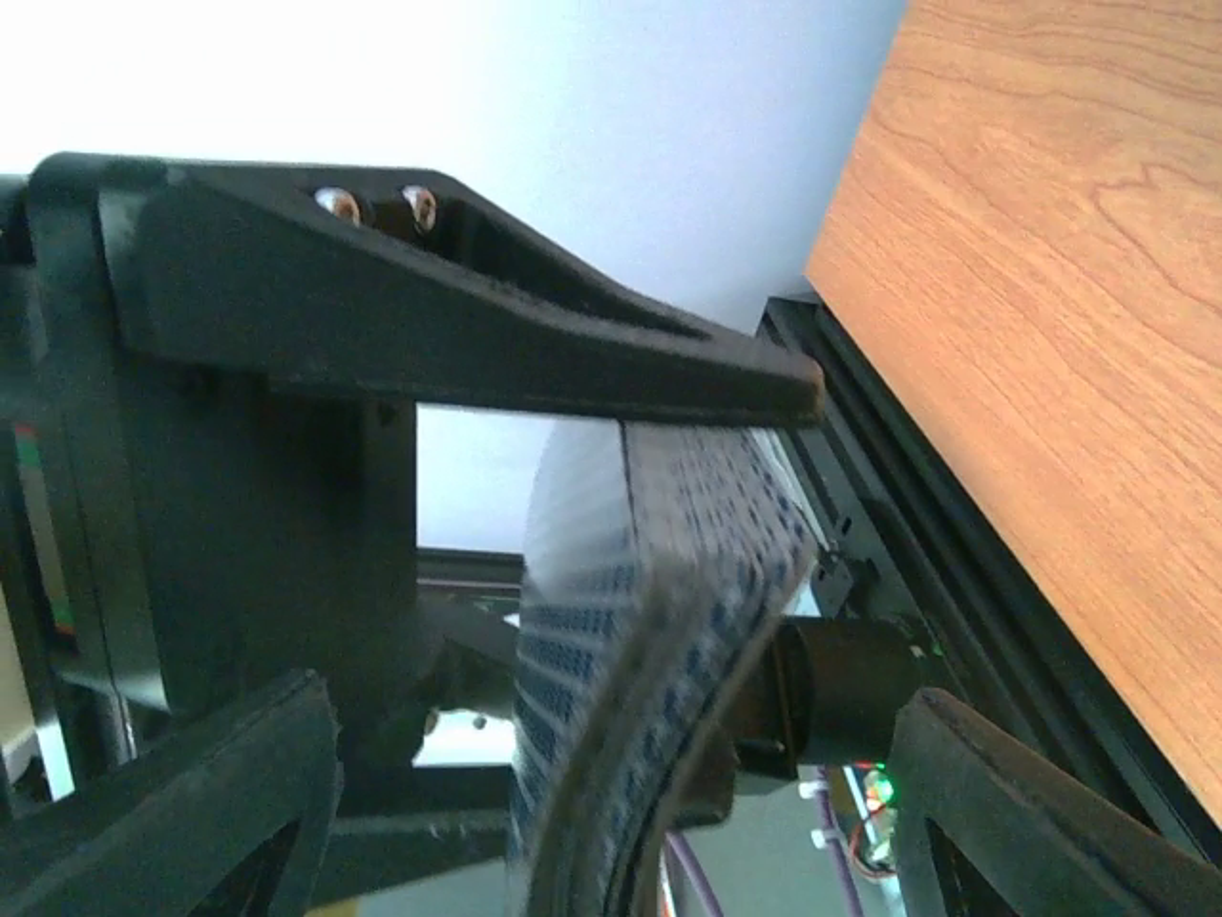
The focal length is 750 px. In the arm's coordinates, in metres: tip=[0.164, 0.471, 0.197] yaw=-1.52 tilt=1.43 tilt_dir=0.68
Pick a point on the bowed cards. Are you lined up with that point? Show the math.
Bowed cards: pixel (650, 575)
Spot straight below the gripper: right of the image
Gap right in the image ≈ 0.047 m, after correcting for the viewing angle (in raw pixels, the point is left of the landing spot)
Gap up in the image ≈ 0.003 m
Image right, in the arm's axes = (cos(yaw), sin(yaw)) = (cos(-1.52), sin(-1.52)) = (0.051, -0.999)
Image up, in the arm's axes = (-sin(yaw), cos(yaw)) = (0.999, 0.051)
Move = gap right × image right + gap up × image up = 0.047 × (0.051, -0.999) + 0.003 × (0.999, 0.051) = (0.005, -0.047) m
Goal = tip + move = (0.164, 0.471) + (0.005, -0.047) = (0.169, 0.424) m
Distance to move = √(0.005² + (-0.047)²) = 0.047 m
Lined up (within 0.02 m)? 0.047 ≥ 0.02, so no
